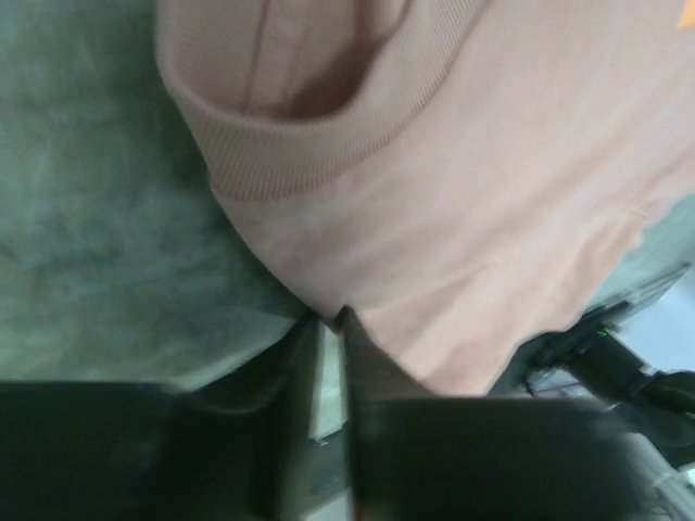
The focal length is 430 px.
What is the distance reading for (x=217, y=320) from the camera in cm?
12.5

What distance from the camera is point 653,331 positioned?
665 mm

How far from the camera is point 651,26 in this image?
148mm

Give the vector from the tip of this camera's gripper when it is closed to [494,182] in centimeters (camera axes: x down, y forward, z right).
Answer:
(-4.8, 0.9, 6.2)

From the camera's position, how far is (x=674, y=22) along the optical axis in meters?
0.155

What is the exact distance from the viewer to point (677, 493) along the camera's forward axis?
61.8 cm

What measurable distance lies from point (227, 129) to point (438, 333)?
0.554ft

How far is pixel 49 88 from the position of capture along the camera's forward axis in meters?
0.066

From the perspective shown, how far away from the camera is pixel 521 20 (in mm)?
112

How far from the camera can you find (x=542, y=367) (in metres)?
0.434

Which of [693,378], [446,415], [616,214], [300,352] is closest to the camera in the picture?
[446,415]

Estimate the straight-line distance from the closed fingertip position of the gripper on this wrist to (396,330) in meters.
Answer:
0.053

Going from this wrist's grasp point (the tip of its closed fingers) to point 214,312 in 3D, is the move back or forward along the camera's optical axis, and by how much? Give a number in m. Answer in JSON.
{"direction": "back", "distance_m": 0.028}

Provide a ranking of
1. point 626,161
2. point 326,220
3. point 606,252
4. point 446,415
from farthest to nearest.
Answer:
1. point 606,252
2. point 626,161
3. point 326,220
4. point 446,415

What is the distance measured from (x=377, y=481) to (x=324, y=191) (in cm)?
9.0

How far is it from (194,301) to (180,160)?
43mm

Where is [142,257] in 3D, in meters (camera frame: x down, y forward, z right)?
(-0.001, 0.096, -0.046)

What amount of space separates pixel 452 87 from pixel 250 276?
0.076 m

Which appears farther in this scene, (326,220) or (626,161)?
(626,161)

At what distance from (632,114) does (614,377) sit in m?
0.331

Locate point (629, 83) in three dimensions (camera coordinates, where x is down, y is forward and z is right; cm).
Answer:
(-7.1, 16.6, 11.2)

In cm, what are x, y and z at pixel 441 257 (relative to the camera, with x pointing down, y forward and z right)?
(-0.2, 16.9, 3.8)

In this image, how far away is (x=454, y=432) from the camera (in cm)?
3.2

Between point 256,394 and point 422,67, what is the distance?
0.278 feet

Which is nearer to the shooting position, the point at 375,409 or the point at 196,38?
the point at 375,409

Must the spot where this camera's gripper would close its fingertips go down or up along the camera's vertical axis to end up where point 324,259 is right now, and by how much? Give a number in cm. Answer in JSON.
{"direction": "up", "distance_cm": 1.9}

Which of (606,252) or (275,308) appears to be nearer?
(275,308)
